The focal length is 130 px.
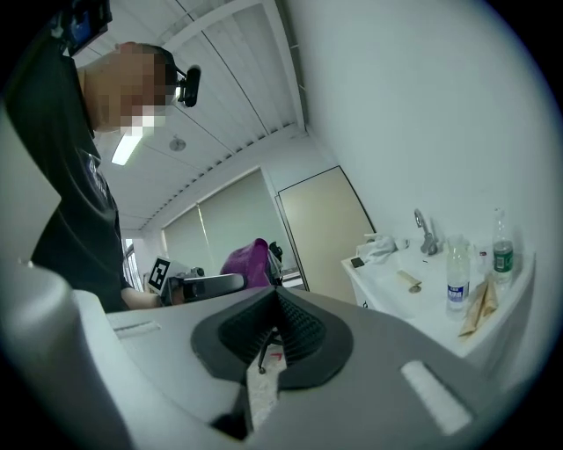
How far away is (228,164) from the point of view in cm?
237.9

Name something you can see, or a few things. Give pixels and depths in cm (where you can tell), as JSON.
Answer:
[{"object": "cloth", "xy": [246, 263], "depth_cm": 20.0}, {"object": "white sink", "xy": [413, 295]}]

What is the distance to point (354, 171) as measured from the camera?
125.2 cm

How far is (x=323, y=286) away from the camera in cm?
138.0

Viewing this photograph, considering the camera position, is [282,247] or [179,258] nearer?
[282,247]

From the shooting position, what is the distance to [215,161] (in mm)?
2269

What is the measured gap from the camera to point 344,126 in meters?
0.993

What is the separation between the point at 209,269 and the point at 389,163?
332.1cm

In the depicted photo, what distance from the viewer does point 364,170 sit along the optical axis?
41.36 inches

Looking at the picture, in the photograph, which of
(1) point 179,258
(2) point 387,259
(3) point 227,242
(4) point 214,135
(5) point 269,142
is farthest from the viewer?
(1) point 179,258

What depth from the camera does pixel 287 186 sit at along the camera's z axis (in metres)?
2.161

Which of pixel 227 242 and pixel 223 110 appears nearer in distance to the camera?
pixel 223 110

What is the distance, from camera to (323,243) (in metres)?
1.480

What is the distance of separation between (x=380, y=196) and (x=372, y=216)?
1.190ft

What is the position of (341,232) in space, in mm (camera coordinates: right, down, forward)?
(688, 118, 1431)

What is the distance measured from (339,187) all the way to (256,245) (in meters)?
1.582

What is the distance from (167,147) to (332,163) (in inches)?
95.57

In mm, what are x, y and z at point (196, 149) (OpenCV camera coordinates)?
(-1372, -1175, 1787)
